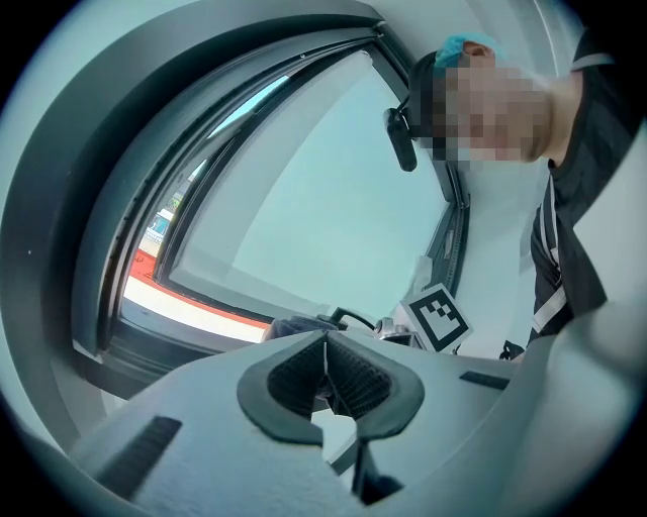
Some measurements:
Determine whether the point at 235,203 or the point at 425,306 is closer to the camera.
The point at 425,306.
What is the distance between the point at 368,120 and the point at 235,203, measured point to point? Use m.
Roughly 0.399 m.
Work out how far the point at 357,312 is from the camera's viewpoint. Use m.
Roughly 0.485 m.
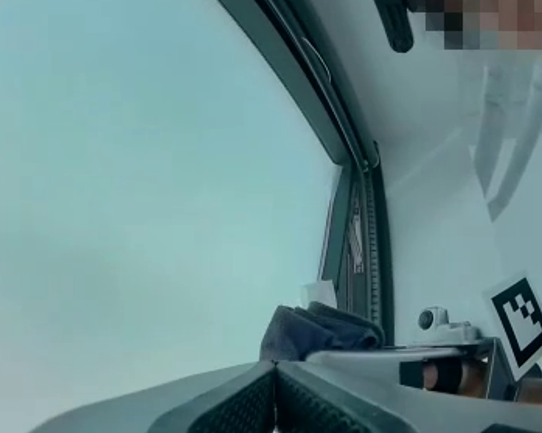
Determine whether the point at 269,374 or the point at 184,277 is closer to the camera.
The point at 269,374.
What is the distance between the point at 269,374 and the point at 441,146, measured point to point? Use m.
Roughly 0.759 m.
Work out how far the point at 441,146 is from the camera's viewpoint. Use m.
Roughly 0.590 m.
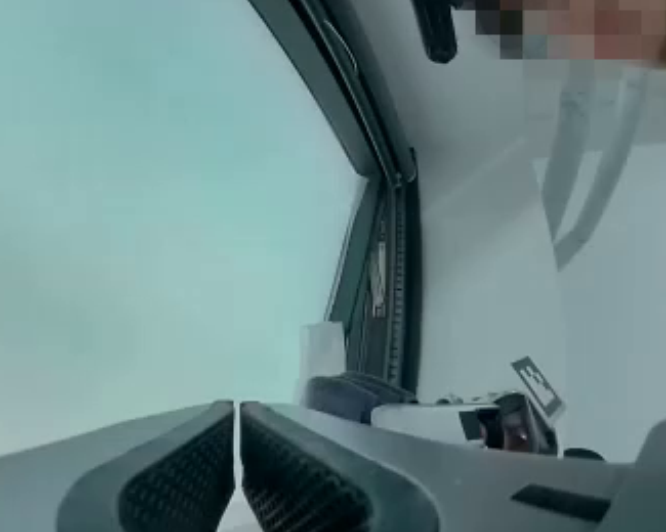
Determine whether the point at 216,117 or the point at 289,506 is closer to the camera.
The point at 289,506.
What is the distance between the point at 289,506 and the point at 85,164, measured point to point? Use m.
Roughly 0.273 m.
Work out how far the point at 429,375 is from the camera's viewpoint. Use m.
Roughly 0.584 m.
